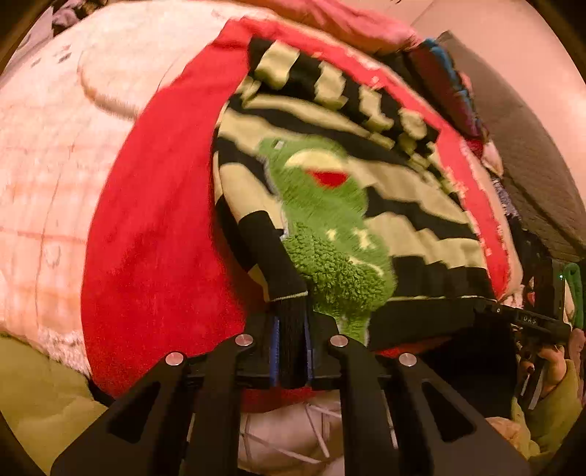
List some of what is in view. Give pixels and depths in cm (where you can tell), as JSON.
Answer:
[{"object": "small black-and-cream striped sweater", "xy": [366, 182], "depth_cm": 21.7}, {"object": "pink-white quilted bedspread", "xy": [47, 165]}, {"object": "red blanket", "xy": [157, 219], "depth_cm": 11.6}]

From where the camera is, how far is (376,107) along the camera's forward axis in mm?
300

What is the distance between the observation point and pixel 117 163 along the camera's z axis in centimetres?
11.2

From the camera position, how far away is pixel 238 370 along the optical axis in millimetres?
63

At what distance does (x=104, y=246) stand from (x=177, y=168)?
2.74 inches

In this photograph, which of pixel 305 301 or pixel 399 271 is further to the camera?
pixel 399 271

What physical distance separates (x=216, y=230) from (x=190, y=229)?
0.051 ft

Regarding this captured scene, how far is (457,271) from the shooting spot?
0.218 meters

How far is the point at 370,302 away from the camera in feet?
0.426

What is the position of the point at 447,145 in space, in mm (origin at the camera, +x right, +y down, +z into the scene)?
(441, -271, 480)

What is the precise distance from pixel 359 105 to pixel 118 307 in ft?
1.142

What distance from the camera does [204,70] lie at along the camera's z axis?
7.43 inches

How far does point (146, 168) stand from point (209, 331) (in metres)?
0.111

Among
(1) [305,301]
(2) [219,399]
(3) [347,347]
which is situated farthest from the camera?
(1) [305,301]

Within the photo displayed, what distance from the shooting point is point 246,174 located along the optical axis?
13.4cm

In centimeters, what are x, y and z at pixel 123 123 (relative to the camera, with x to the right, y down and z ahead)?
(-15.0, -10.6, 13.7)

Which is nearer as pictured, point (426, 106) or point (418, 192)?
point (418, 192)

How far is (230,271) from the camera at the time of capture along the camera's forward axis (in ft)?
0.409
